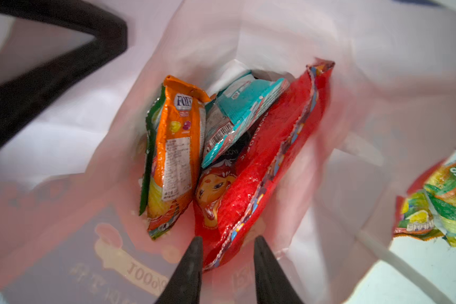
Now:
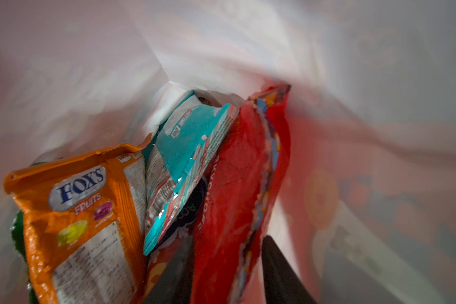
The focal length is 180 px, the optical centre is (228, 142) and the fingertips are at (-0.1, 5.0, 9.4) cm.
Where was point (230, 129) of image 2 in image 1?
[280, 96]
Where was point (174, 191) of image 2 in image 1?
[232, 129]
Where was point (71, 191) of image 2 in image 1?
[180, 101]
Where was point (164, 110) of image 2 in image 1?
[223, 82]
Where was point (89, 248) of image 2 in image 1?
[177, 143]
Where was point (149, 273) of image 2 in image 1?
[202, 179]
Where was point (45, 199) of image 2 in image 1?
[173, 97]
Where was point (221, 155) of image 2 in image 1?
[269, 112]
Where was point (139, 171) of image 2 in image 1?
[203, 116]
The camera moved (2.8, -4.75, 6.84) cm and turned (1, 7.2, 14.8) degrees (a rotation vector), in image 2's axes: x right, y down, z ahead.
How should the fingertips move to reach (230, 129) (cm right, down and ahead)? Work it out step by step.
In image 1: (280, 96)
Lens distortion: small, but non-square pixels can throw off triangulation
Depth by eye ~ 14.6 cm
Right of the camera = (x - centre x) * depth / focal length = (230 - 228) * 14.6 / 180 = 0.2 cm
Down from the camera = (y - centre y) * depth / focal length = (129 - 142) * 14.6 / 180 = -1.1 cm
From the fingertips = (right, down, depth) - fingertips = (0.2, -1.1, 14.6) - (-0.1, 5.0, 9.4) = (0.3, -6.1, 5.2) cm
Between the fingers? no
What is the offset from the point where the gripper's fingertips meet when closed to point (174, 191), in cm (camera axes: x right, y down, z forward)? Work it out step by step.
In image 1: (232, 129)
Lens distortion: small
Corrected for the turn = (232, 129) rotated by (-1, -7.2, -14.8) degrees = (206, 134)
Parallax in y = 134 - 191 = -57 px
Pixels from centre = 134 - 142 = -8 px
Depth = (focal length * move down - pixels from centre * move ahead) / parallax = (180 * (-4.75) - (-8) * 6.84) / (-57) = (-855 - (-54.72)) / (-57) = -800.28 / (-57) = 14.0 cm
Right of the camera ~ -4.2 cm
Down from the camera ~ 3.6 cm
From the fingertips = (right, down, depth) - fingertips = (-4.2, 3.6, 14.0) - (-0.1, 5.0, 9.4) = (-4.1, -1.4, 4.6) cm
Between the fingers? no
